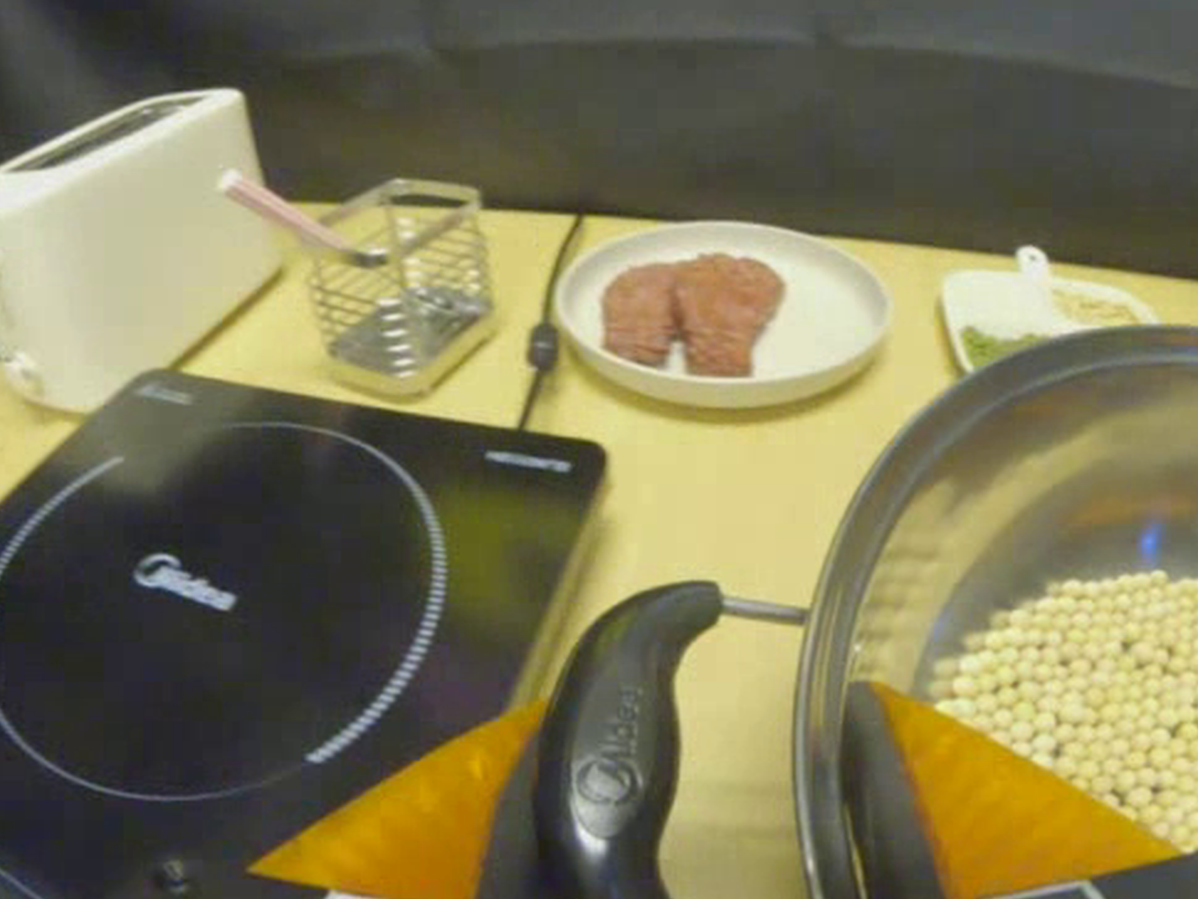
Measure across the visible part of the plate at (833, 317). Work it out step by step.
True size ~ 23.3 cm
Opposite edges: (554, 316), (890, 316)
Size in pixels = 890 - 554 = 336 px
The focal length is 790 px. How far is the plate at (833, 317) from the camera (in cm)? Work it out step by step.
Distance from the camera = focal length * true size / size in pixels = 790 * 23.3 / 336 = 54.8 cm
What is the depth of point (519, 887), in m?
0.08
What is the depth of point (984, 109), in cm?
57.3
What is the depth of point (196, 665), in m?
0.23
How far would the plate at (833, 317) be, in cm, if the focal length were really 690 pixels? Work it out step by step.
Distance from the camera = focal length * true size / size in pixels = 690 * 23.3 / 336 = 47.8 cm
